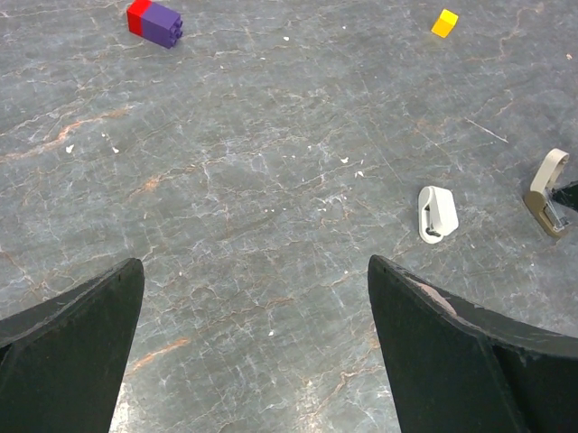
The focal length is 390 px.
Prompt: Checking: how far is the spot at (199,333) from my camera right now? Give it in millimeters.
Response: It's about 362 millimeters away.

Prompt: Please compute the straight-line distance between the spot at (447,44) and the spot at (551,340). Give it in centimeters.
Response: approx 64.8 centimeters

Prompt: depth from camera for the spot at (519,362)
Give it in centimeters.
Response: Depth: 6.6 centimeters.

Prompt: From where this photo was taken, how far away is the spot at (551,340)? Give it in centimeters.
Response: Somewhere near 7.8 centimeters.

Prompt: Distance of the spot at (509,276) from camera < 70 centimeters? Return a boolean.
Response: true

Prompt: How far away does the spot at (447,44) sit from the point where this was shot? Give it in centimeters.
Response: 62.3 centimeters, roughly.

